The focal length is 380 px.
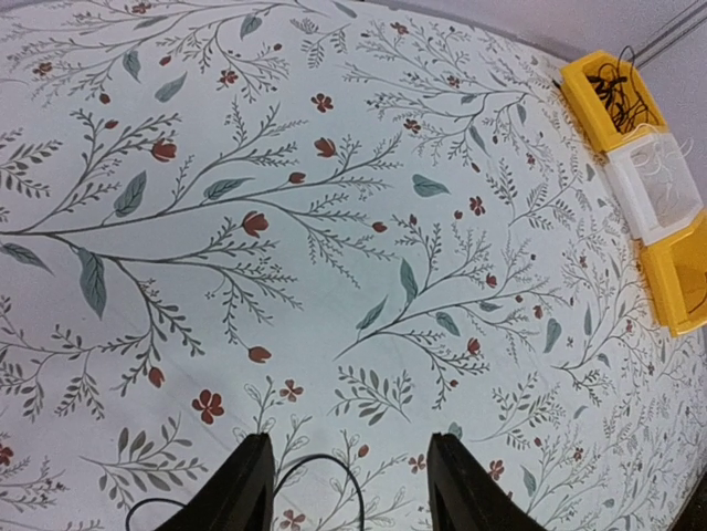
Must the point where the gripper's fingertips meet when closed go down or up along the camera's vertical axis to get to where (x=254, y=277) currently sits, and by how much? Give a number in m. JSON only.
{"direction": "up", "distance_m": 0.042}

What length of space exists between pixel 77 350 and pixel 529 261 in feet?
1.06

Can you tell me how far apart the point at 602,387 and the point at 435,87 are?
0.32 m

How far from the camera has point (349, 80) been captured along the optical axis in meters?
0.27

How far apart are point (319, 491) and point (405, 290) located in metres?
0.13

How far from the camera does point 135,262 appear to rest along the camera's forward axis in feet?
0.59

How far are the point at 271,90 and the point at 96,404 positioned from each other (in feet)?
0.74

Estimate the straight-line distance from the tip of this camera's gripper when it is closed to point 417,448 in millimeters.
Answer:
140

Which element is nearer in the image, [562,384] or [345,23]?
[562,384]

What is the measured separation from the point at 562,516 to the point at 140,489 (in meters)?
0.32

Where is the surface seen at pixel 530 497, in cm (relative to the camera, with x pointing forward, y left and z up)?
(23.0, -14.1, -18.4)

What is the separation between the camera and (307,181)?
9.20 inches

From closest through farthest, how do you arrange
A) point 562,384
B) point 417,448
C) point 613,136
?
point 417,448
point 562,384
point 613,136

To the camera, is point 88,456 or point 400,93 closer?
point 88,456

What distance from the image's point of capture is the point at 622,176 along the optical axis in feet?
1.17

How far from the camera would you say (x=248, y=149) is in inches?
8.83

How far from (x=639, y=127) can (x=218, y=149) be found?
1.503 ft

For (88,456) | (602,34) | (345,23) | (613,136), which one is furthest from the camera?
(602,34)

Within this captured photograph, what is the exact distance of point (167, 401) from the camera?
16.9 centimetres

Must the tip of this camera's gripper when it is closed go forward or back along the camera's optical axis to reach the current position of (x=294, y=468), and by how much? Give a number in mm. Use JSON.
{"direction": "forward", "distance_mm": 85}

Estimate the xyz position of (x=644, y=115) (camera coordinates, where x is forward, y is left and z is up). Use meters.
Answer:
(0.398, -0.422, 0.207)

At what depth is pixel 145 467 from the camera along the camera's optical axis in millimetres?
154

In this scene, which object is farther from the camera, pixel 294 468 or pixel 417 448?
pixel 417 448

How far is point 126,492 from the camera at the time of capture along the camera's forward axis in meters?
0.14

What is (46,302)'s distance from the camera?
0.511 ft

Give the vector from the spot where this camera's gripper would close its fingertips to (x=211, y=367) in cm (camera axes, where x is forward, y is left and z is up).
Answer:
(8.9, 7.3, -0.4)

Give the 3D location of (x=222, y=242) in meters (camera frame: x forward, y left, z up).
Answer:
(0.203, 0.072, 0.010)
